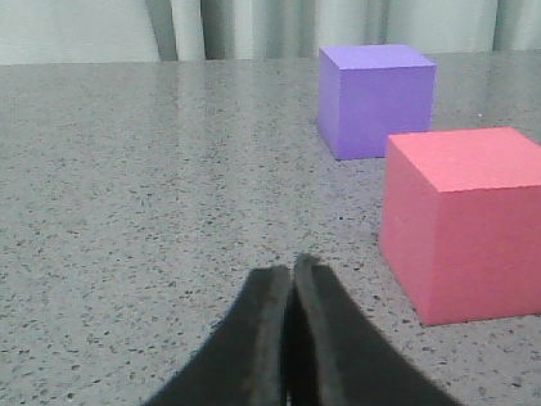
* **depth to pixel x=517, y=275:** 24.6 cm
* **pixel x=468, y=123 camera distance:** 45.8 cm
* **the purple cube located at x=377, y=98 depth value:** 38.4 cm
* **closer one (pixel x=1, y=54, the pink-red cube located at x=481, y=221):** the pink-red cube located at x=481, y=221
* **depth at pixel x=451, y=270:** 24.1 cm
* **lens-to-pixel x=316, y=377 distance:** 8.5 cm
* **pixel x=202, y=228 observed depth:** 32.4 cm
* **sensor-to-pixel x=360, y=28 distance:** 65.0 cm
